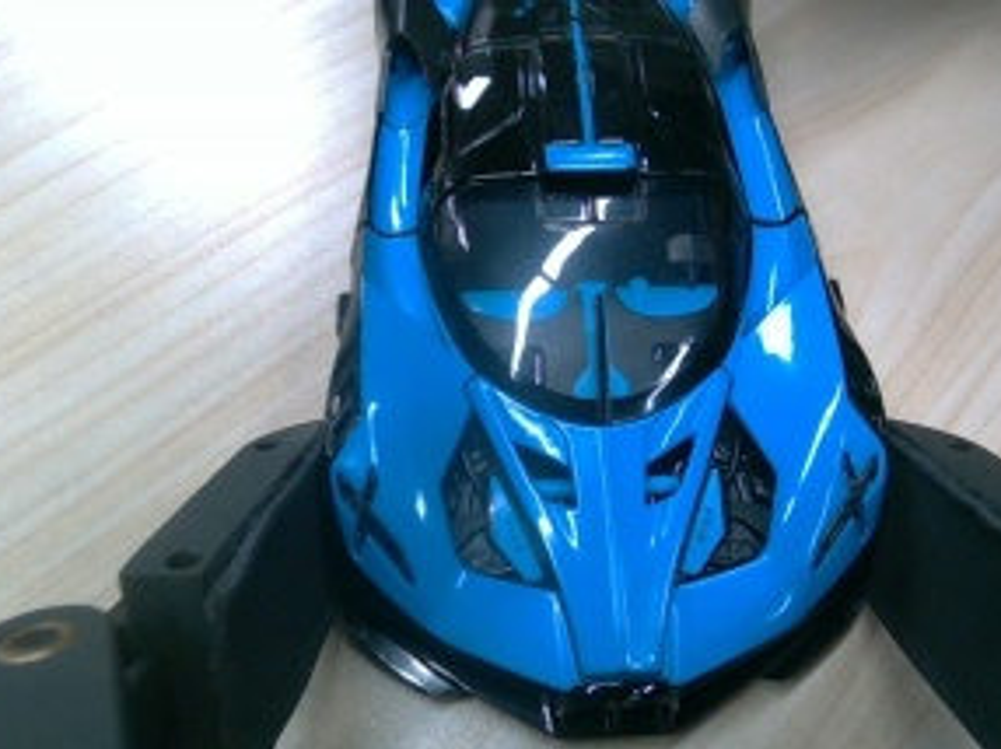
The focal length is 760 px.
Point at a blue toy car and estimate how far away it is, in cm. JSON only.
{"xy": [610, 456], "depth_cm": 8.0}
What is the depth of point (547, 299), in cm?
8.7
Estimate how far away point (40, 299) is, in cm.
12.9
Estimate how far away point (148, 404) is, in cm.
11.9
